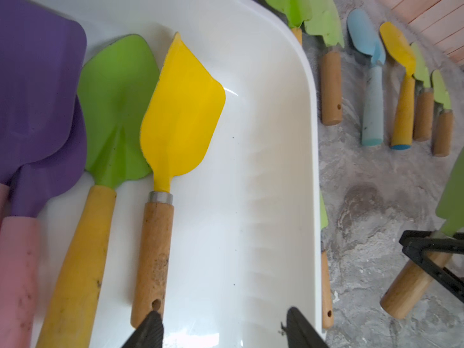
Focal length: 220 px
the yellow shovel at (182,113) left/right of gripper:
left
forward distance from the jaw tips along the gripper's pointing direction to the yellow shovel at (182,113) (millimeters):
110
the yellow-handled shovel at (118,110) horizontal side vs hand:
left
